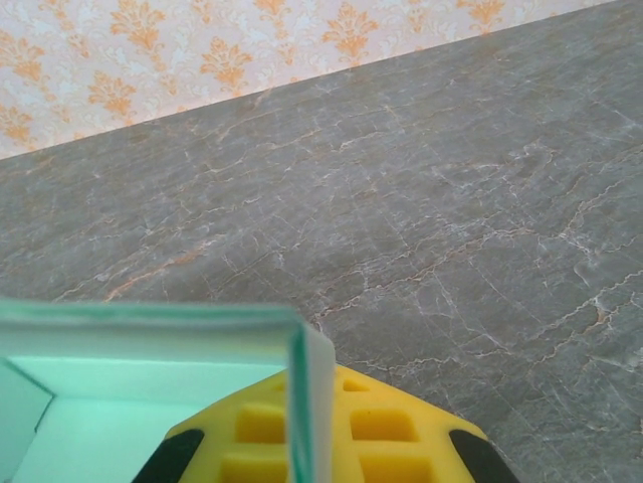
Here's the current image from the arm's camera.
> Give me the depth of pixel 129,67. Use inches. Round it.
17
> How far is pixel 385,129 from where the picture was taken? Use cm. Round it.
34
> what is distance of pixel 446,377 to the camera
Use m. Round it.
0.18
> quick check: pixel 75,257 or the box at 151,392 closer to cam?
box at 151,392
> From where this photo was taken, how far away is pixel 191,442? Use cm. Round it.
6
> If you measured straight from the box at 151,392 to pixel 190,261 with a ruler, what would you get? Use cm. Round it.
11
